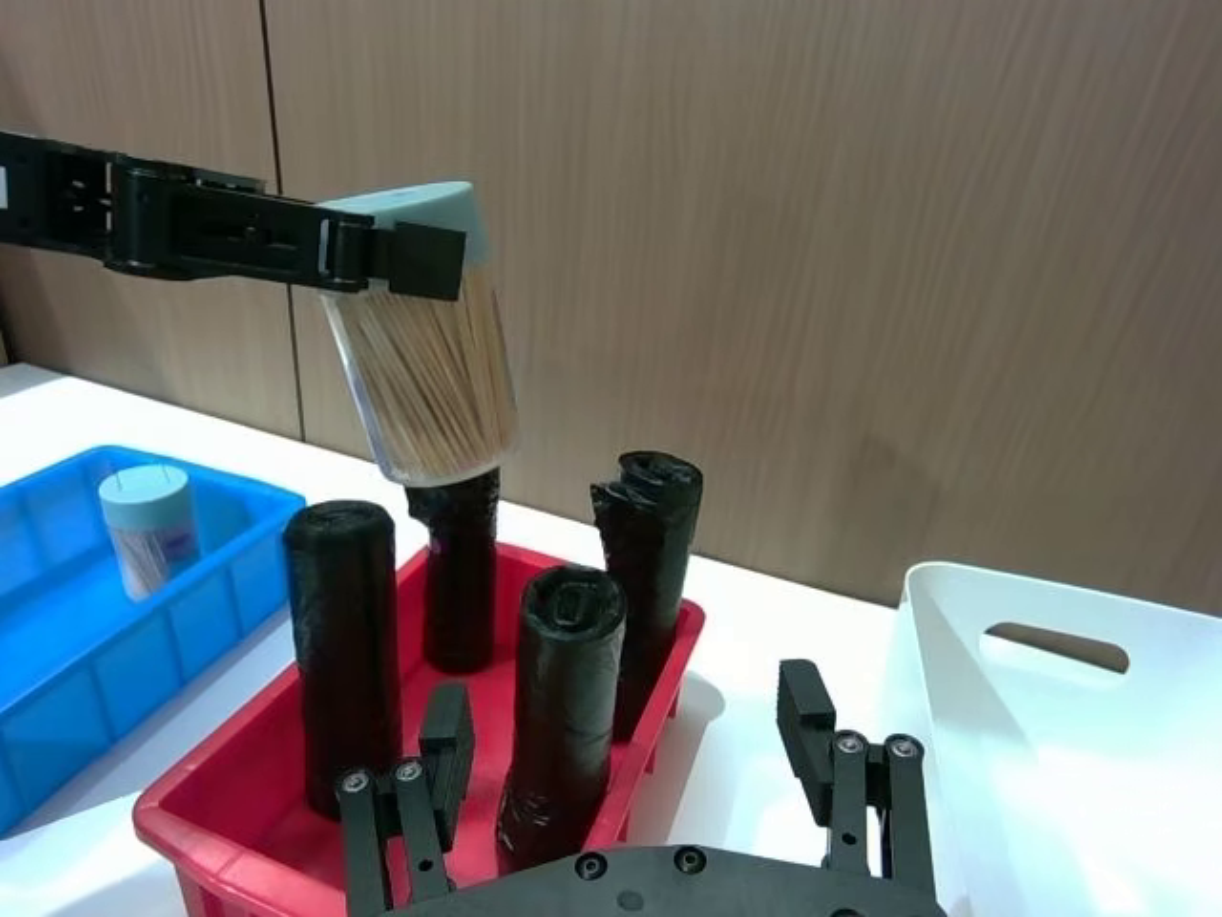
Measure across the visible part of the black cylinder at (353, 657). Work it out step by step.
Actual size ≈ 4.1 cm
Opposite edges: (298, 663), (395, 654)
Size in the image = √((395 - 298)² + (663 - 654)²) = 97 px
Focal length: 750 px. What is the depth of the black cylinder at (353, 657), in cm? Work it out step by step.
Depth = focal length · actual size / size in the image = 750 · 4.1 / 97 = 31.7 cm
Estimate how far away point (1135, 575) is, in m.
0.509
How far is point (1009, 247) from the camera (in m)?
0.461
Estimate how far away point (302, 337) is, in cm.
68.4
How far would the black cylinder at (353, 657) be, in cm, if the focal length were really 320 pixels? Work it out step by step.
Depth = focal length · actual size / size in the image = 320 · 4.1 / 97 = 13.5 cm
